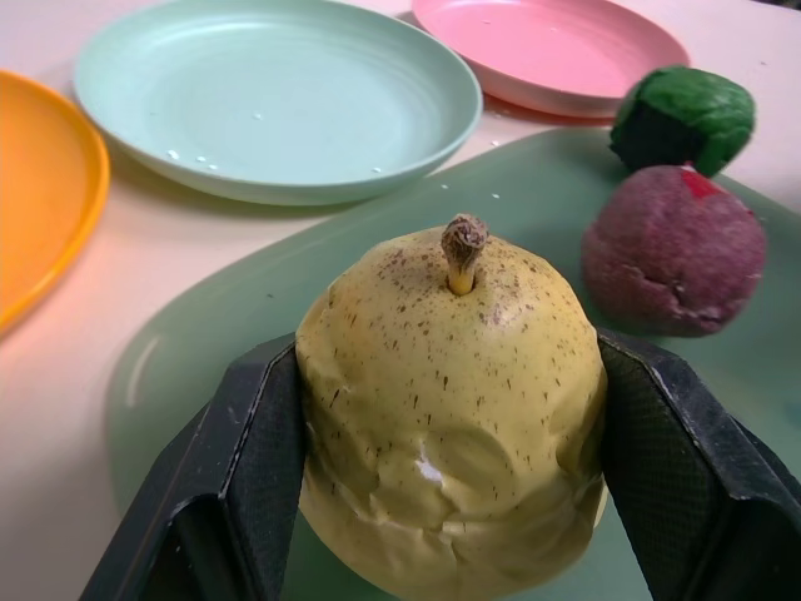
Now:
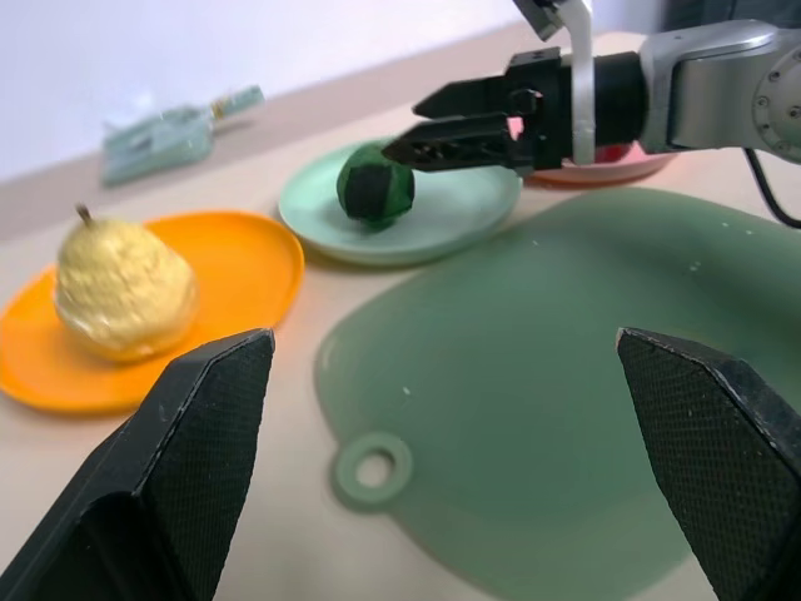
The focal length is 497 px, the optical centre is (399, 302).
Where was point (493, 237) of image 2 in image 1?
[423, 179]
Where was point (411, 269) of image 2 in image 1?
[293, 218]
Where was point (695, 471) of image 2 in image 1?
on the gripper
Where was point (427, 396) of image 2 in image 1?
hidden
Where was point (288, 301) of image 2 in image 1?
[62, 253]
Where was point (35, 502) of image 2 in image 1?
out of view
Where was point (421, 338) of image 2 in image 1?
hidden
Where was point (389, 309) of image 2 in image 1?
[253, 285]
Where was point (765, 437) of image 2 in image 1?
on the gripper
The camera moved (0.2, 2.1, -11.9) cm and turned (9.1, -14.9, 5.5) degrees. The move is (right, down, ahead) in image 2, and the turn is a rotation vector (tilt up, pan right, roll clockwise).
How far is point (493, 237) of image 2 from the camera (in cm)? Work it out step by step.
Same point in image 1: (423, 179)
Lens distortion: small
Without the rotation = (423, 179) rotated by (-9.1, 14.9, -5.5) degrees = (546, 249)
Shift in x = 546 - 493 = 53 px
Pixels from centre = 546 - 399 = 147 px
Depth = (focal length * move right - pixels from centre * move ahead) / shift = (497 * 0.2 - 147 * (-11.9)) / 53 = (99.4 - (-1749.3)) / 53 = 1848.7 / 53 = 34.9 cm
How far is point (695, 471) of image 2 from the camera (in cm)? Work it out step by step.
Same point in image 1: it moves with the camera, so can't triangulate
Estimated depth ~ 7.6 cm
